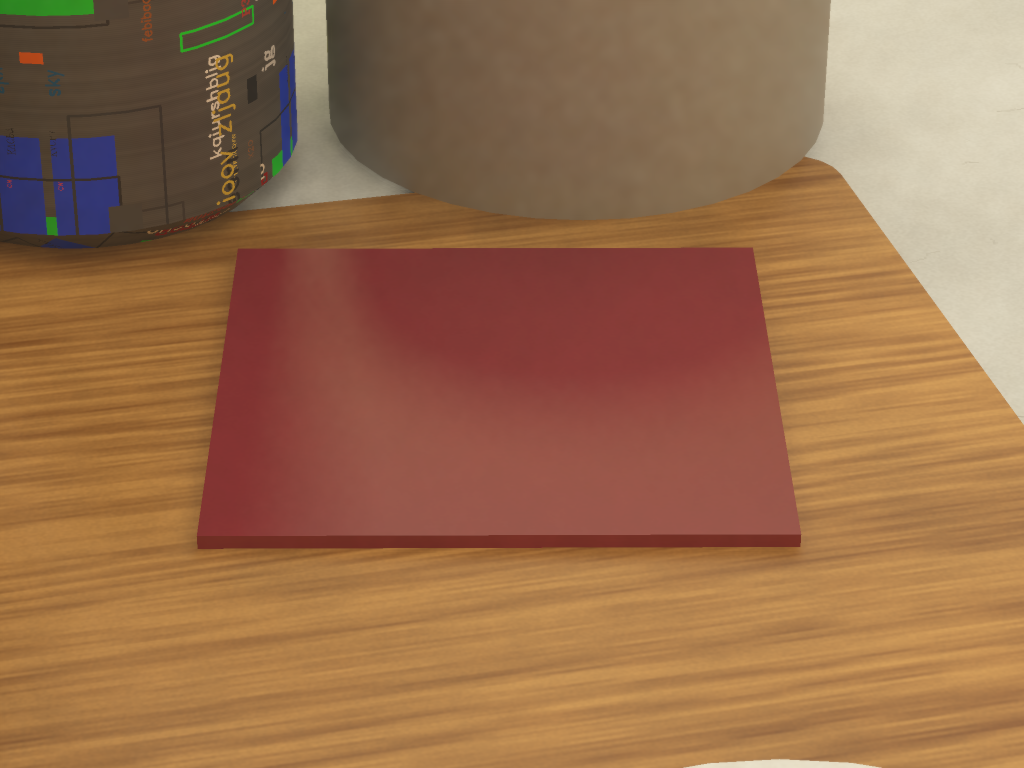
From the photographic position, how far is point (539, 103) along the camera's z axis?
0.554 meters

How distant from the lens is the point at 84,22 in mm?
526

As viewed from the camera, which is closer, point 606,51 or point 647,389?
point 647,389

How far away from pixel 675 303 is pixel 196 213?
92 millimetres

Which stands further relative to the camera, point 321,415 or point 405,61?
point 405,61

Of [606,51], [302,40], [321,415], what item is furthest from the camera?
[302,40]

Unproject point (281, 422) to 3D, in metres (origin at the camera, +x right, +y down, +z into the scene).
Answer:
(-0.038, 0.006, 0.498)

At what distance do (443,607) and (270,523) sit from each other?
0.111ft

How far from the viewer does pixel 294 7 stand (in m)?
0.653

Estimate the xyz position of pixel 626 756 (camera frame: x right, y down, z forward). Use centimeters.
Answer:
(1.6, 5.3, 42.5)

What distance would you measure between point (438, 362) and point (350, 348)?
1.6 centimetres

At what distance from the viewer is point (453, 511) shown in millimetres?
475

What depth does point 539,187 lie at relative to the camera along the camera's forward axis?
0.563 meters

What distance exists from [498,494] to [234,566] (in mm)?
45

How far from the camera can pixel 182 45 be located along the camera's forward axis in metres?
0.536

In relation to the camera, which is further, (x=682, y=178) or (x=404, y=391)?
(x=682, y=178)

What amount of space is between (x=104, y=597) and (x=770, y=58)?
181 mm

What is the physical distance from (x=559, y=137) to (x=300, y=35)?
10.3 centimetres

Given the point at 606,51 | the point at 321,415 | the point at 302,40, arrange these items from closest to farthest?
the point at 321,415 → the point at 606,51 → the point at 302,40

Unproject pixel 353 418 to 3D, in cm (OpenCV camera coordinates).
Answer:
(-2.7, 0.6, 49.9)

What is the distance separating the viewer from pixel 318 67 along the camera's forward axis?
24.65 inches

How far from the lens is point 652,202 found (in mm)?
566

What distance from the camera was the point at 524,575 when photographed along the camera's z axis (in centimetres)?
46.4
